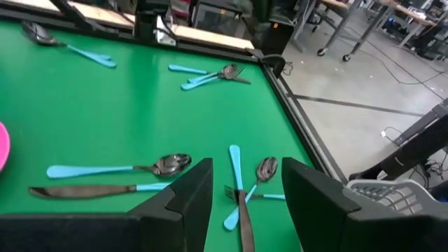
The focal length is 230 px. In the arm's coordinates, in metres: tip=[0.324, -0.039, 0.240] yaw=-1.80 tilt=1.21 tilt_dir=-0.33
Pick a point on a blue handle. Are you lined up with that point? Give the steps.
Blue handle: at (241, 183)
Spot straight below the gripper: below the picture
Gap right in the picture: about 0.084 m
Gap up in the picture: about 0.160 m
Picture right, in the arm's axes = (cos(yaw), sin(yaw)) = (cos(-1.80), sin(-1.80)) = (-0.227, -0.974)
Picture up, in the arm's axes = (-sin(yaw), cos(yaw)) = (0.974, -0.227)
Move = gap right * picture right + gap up * picture up = 0.084 * (-0.227, -0.974) + 0.160 * (0.974, -0.227) = (0.137, -0.118) m
Target = tip + move = (0.324, -0.039) + (0.137, -0.118) = (0.461, -0.157) m
Distance to move = sqrt(0.137^2 + (-0.118)^2) = 0.181 m
Lined up (within 0.02 m)? 0.181 >= 0.02, so no
